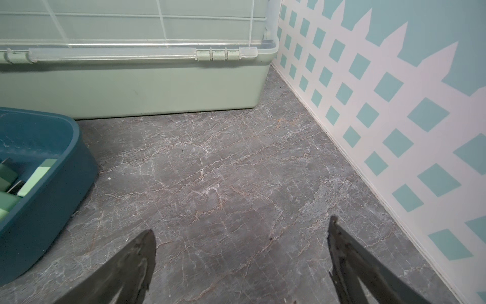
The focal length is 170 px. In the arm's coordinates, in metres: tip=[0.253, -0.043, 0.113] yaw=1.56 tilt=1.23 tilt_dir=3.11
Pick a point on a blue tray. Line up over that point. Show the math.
Blue tray: pixel (38, 135)
Going straight down, the gripper lands at: (234, 280)
Error right in the picture ≈ -0.258 m
Error up in the picture ≈ 0.130 m
Picture right, in the arm's axes = (cos(yaw), sin(yaw)) = (cos(1.56), sin(1.56)) = (0.011, 1.000)
Picture up, in the arm's axes = (-sin(yaw), cos(yaw)) = (-1.000, 0.011)
Move = error right · picture right + error up · picture up = -0.258 · (0.011, 1.000) + 0.130 · (-1.000, 0.011) = (-0.133, -0.257) m
New position = tip + move = (0.253, -0.043) + (-0.133, -0.257) = (0.120, -0.300) m
Distance to move = √((-0.133)² + (-0.257)²) = 0.289 m
Lined up already (within 0.02 m)? 0.289 ≥ 0.02, so no
